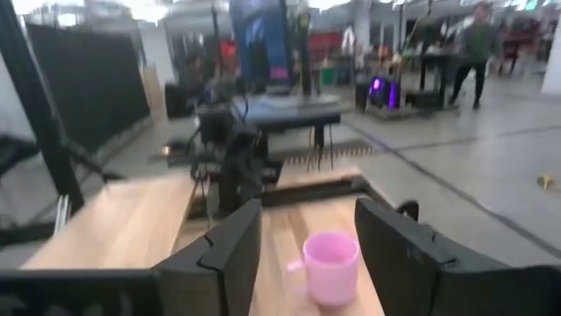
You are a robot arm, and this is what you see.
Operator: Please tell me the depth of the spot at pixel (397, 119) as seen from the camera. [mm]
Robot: 4602 millimeters
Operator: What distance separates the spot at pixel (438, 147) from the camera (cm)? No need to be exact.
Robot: 339 centimeters
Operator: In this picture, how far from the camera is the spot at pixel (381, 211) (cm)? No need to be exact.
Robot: 9 centimeters
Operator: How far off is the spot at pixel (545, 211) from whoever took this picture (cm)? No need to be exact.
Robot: 207 centimeters
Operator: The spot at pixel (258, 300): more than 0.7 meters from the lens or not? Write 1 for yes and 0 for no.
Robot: 0
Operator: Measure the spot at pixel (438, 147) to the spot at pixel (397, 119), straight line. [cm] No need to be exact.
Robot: 131 centimeters
